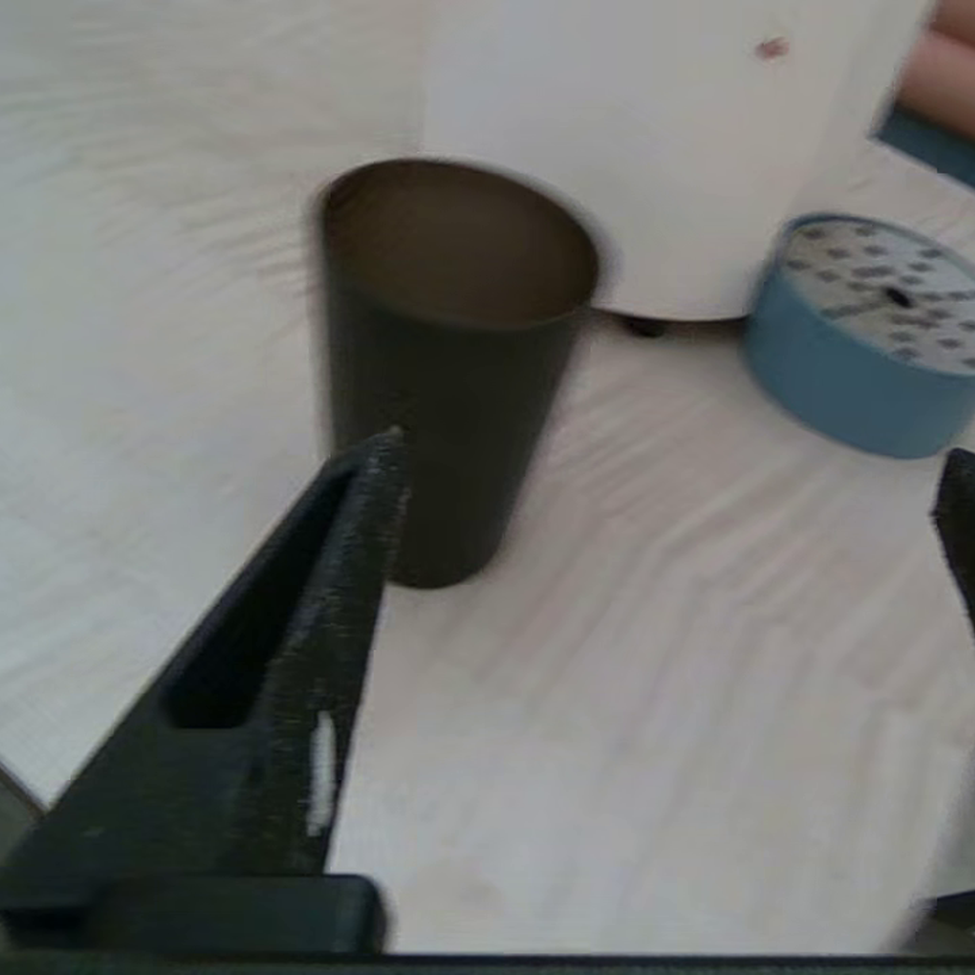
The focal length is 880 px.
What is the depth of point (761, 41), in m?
0.314
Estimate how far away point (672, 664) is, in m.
0.299
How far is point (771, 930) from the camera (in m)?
0.245
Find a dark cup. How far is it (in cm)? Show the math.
Pixel: (461, 259)
Opposite edges: (453, 163), (478, 568)
Apparent span = √((478 − 453)² + (568 − 163)²) = 406 px
Actual span ≈ 12.7 cm
Depth = focal length × actual span ÷ apparent span = 880 × 12.7 ÷ 406 = 27.5 cm
